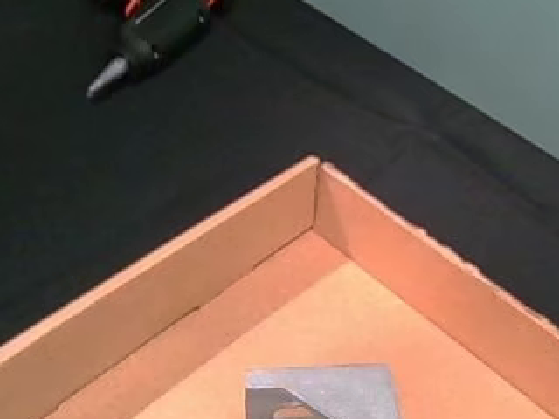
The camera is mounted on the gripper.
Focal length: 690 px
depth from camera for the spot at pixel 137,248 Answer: Estimated at 0.302 m.
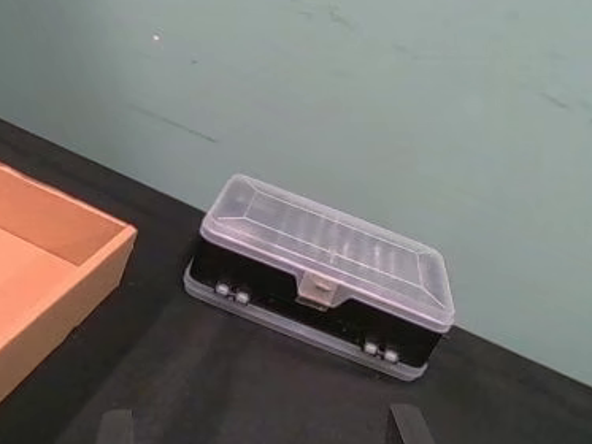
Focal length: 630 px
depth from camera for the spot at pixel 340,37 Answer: Estimated at 0.670 m.
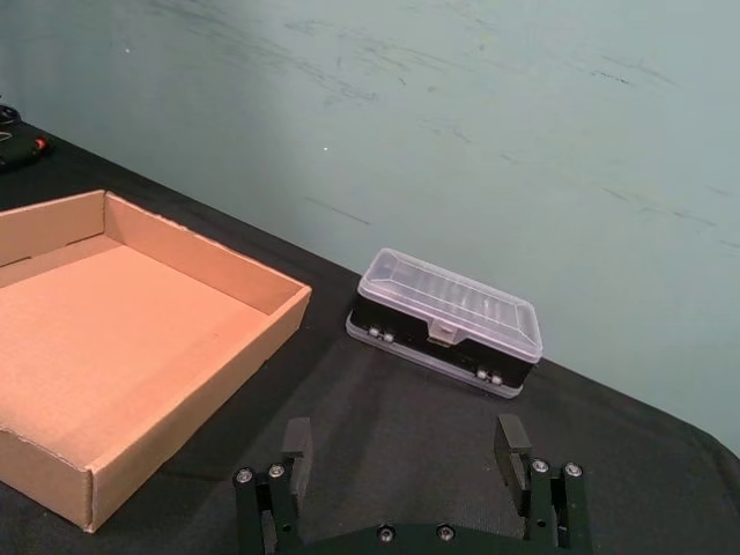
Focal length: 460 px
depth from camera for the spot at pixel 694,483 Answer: Estimated at 0.359 m.
